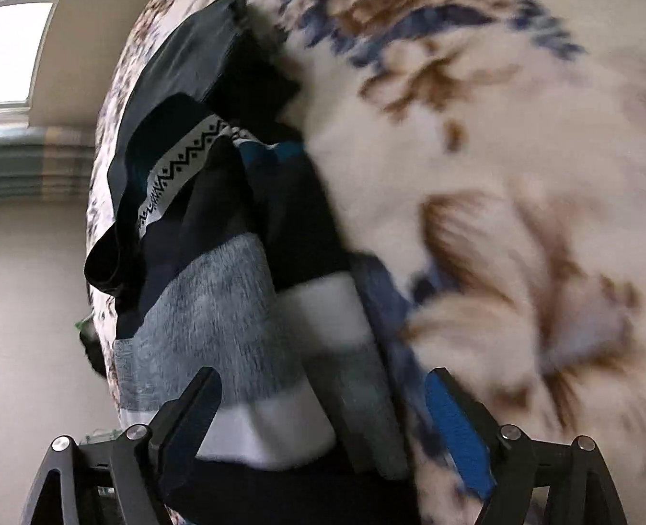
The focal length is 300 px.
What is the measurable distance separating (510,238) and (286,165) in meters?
0.111

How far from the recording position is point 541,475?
0.047 m

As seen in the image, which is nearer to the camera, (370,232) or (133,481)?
(133,481)

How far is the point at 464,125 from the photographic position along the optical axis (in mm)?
102

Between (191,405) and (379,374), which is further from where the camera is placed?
(379,374)

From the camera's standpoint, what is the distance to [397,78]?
0.119 meters

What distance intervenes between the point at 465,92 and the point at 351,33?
0.081m

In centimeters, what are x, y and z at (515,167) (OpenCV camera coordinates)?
(7.1, -3.7, 9.1)

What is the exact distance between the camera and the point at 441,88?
10.7cm

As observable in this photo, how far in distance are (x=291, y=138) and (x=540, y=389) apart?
0.176 metres

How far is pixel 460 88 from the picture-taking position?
0.101m

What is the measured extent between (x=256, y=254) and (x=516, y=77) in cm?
13.8

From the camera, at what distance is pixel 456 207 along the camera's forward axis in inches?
4.25

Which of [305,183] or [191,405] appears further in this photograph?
[305,183]

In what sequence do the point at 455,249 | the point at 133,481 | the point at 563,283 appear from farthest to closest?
the point at 455,249 → the point at 563,283 → the point at 133,481

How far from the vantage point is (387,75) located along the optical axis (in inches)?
4.82

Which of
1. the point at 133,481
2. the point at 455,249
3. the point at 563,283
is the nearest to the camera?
the point at 133,481

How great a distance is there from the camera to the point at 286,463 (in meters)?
0.107

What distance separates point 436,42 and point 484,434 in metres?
0.156

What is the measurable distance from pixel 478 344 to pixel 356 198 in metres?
0.084

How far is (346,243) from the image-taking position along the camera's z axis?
0.468ft

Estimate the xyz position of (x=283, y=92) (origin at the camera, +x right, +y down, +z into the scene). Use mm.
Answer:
(-25, -110, 169)

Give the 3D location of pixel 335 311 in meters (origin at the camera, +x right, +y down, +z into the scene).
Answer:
(0.005, 0.021, 0.130)
